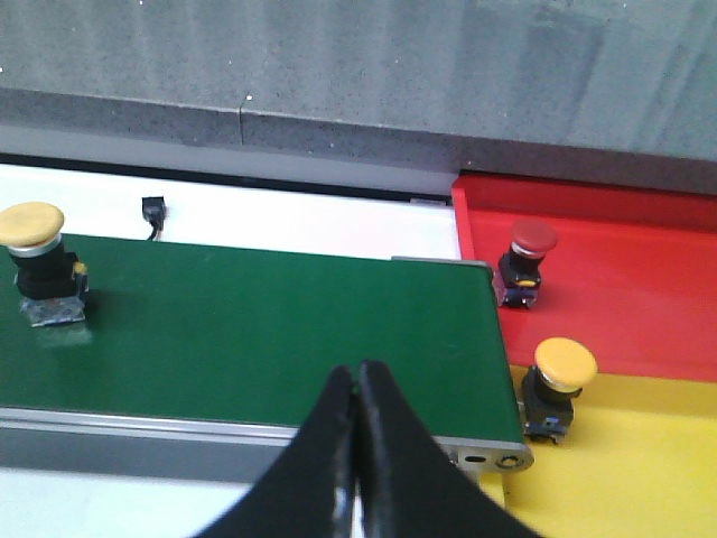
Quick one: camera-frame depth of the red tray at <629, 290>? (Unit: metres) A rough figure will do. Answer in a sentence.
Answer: Along the camera's viewing axis, the red tray at <629, 290> is 0.52 metres out.
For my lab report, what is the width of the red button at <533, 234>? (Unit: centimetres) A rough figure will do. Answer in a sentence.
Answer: The span of the red button at <533, 234> from edge to edge is 4 centimetres.
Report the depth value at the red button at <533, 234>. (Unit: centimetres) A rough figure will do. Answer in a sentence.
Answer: Along the camera's viewing axis, the red button at <533, 234> is 45 centimetres out.
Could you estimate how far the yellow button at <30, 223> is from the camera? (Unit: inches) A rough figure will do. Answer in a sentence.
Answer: Seen from the camera, the yellow button at <30, 223> lies at a depth of 12 inches.
